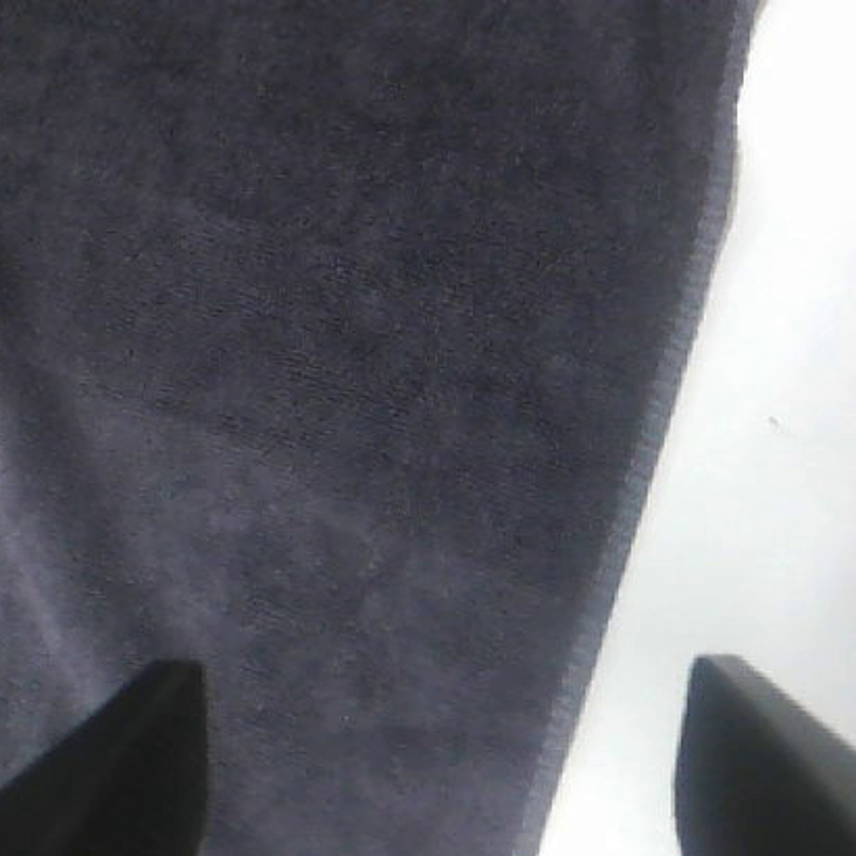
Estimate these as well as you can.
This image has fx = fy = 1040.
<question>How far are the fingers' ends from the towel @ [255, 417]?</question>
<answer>Distance is 12.6cm.</answer>
